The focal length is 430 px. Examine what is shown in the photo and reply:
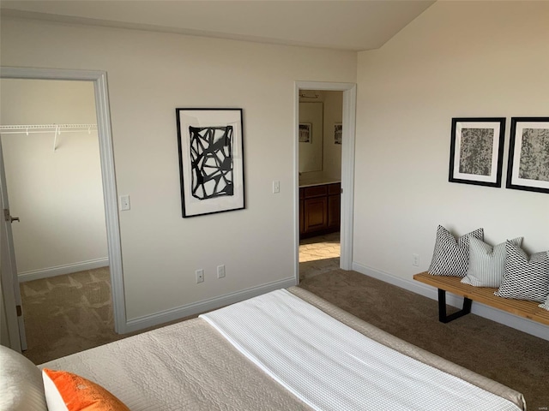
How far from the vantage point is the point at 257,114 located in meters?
3.97

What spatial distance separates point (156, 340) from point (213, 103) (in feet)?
7.16

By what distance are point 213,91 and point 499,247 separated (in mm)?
2667

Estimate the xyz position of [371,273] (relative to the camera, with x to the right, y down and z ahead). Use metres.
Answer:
(1.08, 0.76, 4.75)

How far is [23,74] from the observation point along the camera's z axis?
112 inches

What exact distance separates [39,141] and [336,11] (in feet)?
10.9

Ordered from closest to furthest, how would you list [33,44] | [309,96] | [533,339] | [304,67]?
[33,44] → [533,339] → [304,67] → [309,96]

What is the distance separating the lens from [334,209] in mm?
6441

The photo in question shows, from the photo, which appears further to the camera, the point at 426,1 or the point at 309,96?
the point at 309,96

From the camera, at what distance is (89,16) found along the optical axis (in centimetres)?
280

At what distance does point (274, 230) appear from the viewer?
4.30 meters

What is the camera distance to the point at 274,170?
418 centimetres

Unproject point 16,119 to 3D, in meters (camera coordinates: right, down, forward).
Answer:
(-2.65, -0.89, 4.42)

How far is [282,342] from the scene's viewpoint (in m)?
2.14

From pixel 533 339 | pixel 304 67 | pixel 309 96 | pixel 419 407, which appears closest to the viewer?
pixel 419 407

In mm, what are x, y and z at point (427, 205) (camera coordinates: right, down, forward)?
(1459, -4, 4090)

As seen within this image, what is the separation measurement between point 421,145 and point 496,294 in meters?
1.53

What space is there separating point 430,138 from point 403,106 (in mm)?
432

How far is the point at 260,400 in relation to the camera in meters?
1.72

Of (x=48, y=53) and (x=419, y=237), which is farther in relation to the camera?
(x=419, y=237)

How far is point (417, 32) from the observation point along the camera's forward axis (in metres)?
3.94

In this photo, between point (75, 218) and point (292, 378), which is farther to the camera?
point (75, 218)

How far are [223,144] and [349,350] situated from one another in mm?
2286
